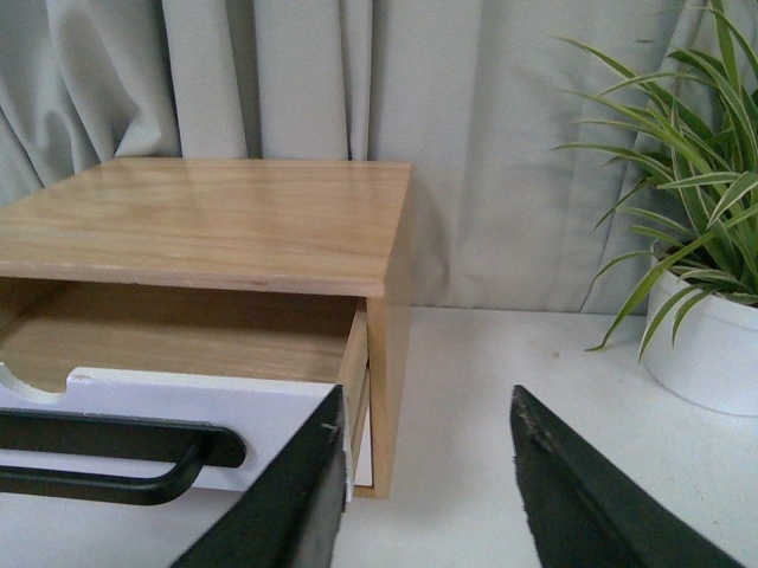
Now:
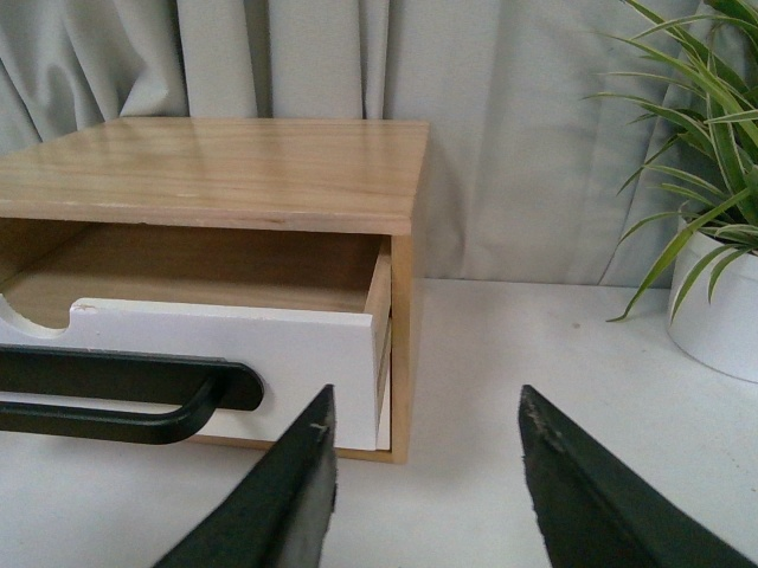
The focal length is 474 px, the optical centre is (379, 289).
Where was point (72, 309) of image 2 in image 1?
[69, 379]
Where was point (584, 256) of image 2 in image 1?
[564, 285]
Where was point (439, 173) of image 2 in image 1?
[423, 209]
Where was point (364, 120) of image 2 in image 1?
[349, 161]
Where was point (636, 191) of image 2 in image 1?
[612, 226]
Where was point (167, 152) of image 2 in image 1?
[160, 201]
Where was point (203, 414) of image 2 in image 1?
[191, 473]
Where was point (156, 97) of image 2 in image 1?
[150, 139]
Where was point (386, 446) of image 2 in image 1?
[369, 483]
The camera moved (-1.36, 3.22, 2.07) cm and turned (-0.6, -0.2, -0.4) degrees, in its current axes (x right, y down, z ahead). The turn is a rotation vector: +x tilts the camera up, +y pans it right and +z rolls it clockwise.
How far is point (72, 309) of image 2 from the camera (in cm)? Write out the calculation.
Same point in image 1: (69, 379)
Lens distortion: small
Corrected for the turn = (69, 379) rotated by (0.6, 0.2, 0.4) degrees = (71, 372)
Disparity in y = 372 - 309 = 63 px
Pixels from centre = 372 - 289 = 83 px
Depth = (focal length × move down - pixels from centre × move ahead) / disparity = (474 × 3.22 - 83 × 2.07) / 63 = (1526.28 - 171.81) / 63 = 1354.47 / 63 = 21.5 cm
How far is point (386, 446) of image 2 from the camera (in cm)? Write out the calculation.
Same point in image 1: (369, 483)
Lens distortion: small
Corrected for the turn = (369, 483) rotated by (0.6, 0.2, 0.4) degrees = (369, 477)
Disparity in y = 477 - 446 = 31 px
Pixels from centre = 477 - 289 = 188 px
Depth = (focal length × move down - pixels from centre × move ahead) / disparity = (474 × 3.22 - 188 × 2.07) / 31 = (1526.28 - 389.16) / 31 = 1137.12 / 31 = 36.7 cm
